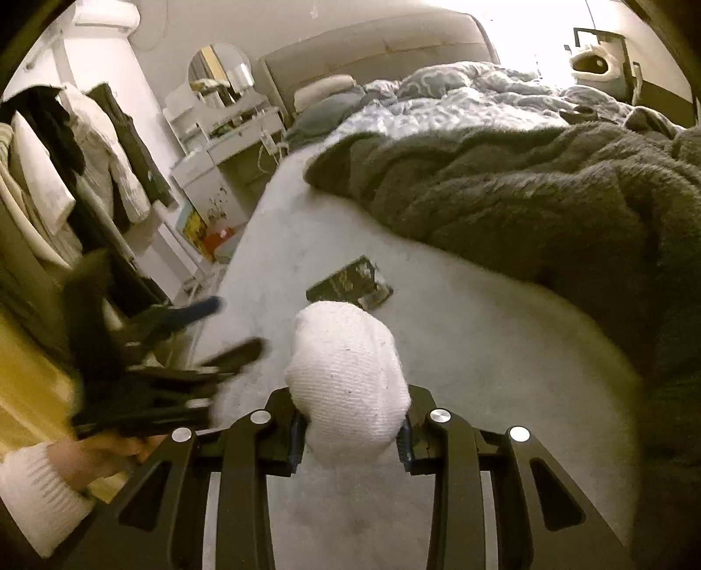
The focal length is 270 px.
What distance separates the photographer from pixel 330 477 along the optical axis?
0.491ft

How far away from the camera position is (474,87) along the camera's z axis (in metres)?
0.930

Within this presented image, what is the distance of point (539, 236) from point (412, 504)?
197mm

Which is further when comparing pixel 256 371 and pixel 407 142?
pixel 407 142

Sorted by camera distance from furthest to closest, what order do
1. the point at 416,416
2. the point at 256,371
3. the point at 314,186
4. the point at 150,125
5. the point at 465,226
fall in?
the point at 150,125 > the point at 314,186 > the point at 256,371 > the point at 465,226 > the point at 416,416

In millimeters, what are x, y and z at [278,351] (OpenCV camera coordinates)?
(-70, 54, 250)

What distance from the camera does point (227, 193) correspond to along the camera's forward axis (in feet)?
4.920

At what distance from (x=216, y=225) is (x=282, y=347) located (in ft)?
5.525

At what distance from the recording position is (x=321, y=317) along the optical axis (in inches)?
3.59

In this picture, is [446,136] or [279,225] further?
[279,225]

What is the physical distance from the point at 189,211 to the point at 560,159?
1.837m

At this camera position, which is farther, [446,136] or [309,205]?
[309,205]

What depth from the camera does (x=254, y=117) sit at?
1306 mm

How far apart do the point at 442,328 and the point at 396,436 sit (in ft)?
0.461

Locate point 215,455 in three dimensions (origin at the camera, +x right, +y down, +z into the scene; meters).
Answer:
(-0.040, 0.047, 0.061)

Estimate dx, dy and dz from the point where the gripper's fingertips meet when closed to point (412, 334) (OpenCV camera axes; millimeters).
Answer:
(48, -5, 81)

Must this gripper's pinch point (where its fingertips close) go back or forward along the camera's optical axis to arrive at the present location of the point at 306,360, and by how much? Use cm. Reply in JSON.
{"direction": "back", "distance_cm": 5.1}

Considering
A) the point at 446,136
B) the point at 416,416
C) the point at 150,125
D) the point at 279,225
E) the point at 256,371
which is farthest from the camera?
the point at 150,125

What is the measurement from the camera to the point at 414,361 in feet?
0.632

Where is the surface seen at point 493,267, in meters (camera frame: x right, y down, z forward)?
(0.126, -0.025, 0.213)

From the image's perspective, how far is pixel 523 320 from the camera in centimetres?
17.5

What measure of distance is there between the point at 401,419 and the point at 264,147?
1.708 metres

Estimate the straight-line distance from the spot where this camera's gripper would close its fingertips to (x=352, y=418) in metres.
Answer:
0.059

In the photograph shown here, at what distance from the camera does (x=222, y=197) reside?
4.942 feet

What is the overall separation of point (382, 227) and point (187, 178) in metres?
1.615

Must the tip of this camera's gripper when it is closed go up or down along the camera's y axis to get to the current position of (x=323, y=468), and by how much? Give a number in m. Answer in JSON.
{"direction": "down", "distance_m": 0.082}

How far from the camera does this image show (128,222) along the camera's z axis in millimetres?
836
